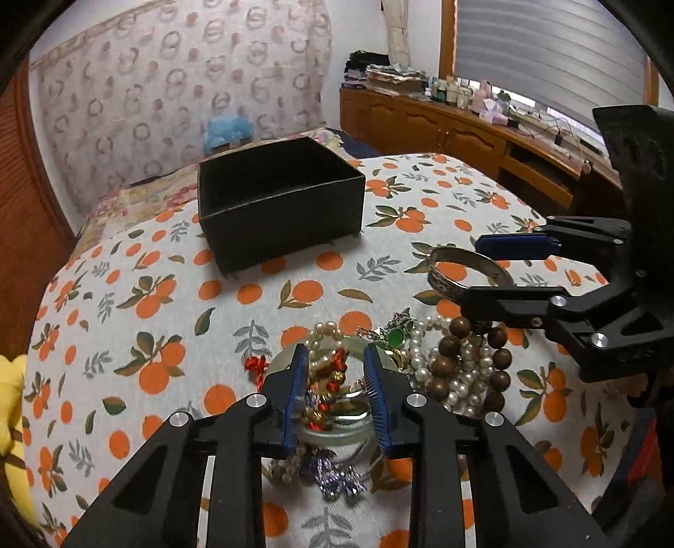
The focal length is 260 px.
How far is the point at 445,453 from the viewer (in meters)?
0.053

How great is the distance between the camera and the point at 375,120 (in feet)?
5.346

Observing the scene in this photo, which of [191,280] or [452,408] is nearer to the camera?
[452,408]

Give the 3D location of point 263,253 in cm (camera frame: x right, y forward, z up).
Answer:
(-5.8, 19.8, 2.7)

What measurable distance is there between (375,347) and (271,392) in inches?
2.02

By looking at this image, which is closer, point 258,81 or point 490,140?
point 490,140

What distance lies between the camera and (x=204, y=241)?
0.742 feet

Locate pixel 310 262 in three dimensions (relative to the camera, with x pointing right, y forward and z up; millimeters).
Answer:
(-21, 206, 19)

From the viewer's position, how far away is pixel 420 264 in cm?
20.7

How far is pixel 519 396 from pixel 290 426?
15.1 cm

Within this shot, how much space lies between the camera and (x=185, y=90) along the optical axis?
1200 mm

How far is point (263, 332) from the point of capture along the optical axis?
163 mm

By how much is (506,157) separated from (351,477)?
1382mm

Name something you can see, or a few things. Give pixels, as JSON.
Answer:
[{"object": "pale jade bangle", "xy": [337, 430]}]

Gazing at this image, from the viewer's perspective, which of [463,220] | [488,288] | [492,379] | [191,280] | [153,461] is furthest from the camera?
[463,220]

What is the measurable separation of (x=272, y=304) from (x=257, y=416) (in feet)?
0.377

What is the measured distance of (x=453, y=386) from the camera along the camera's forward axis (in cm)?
12.6

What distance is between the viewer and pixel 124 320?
16.3 cm
